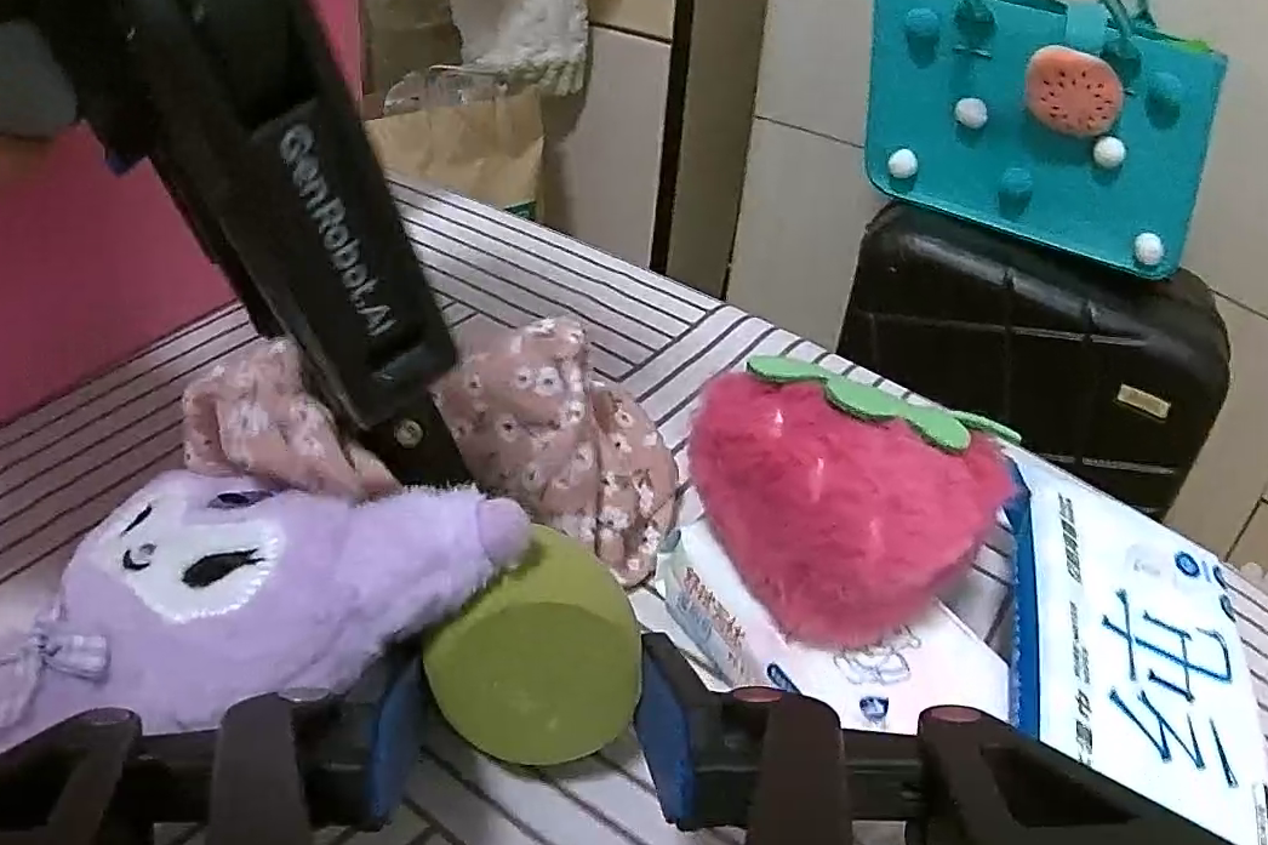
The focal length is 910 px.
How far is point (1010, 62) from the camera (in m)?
0.578
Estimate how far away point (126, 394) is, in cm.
24.1
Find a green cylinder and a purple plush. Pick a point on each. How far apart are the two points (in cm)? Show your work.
Green cylinder: at (529, 666), depth ≈ 14.1 cm
Purple plush: at (226, 599), depth ≈ 13.1 cm
Gap in the image plane ≈ 4.8 cm
Depth gap = 14.1 - 13.1 = 1.0 cm
Straight-line distance = sqrt(gap in the image plane^2 + depth gap^2) = sqrt(4.8^2 + 1.0^2) = 4.9 cm
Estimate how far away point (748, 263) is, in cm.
100.8
